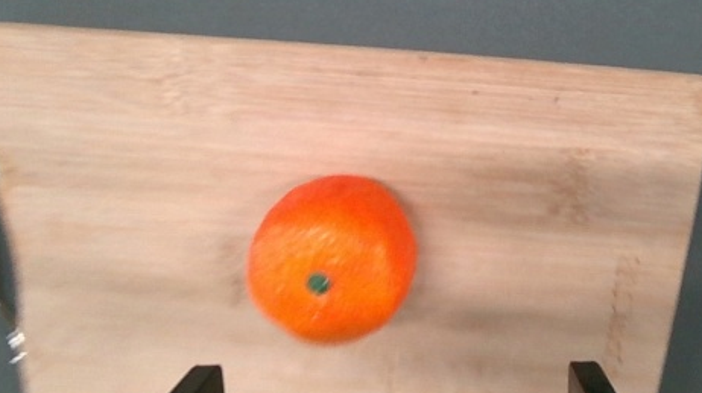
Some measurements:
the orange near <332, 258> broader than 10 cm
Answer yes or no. No
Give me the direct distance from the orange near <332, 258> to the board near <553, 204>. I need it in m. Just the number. 0.105
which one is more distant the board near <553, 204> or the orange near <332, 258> board
